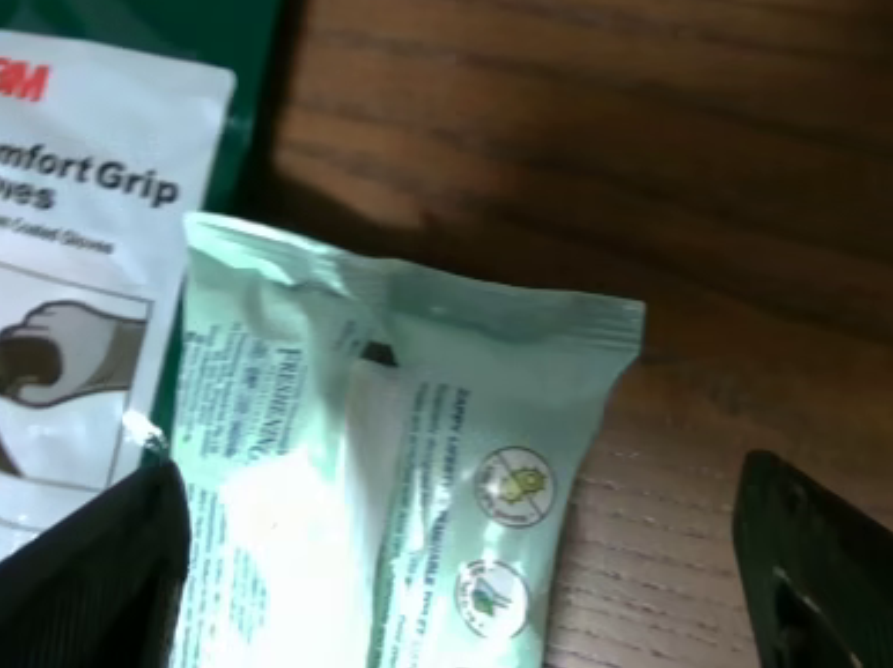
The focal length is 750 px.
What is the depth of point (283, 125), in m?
0.160
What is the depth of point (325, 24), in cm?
15.9
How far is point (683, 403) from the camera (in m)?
0.140
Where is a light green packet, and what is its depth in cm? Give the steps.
Location: (396, 384)
Edge pixels: (171, 440), (577, 467)
Size in the image = √((577 - 171)² + (467 - 440)²) = 407 px
Real size ≈ 7.4 cm
Depth = focal length · real size / size in the image = 750 · 7.4 / 407 = 13.6 cm
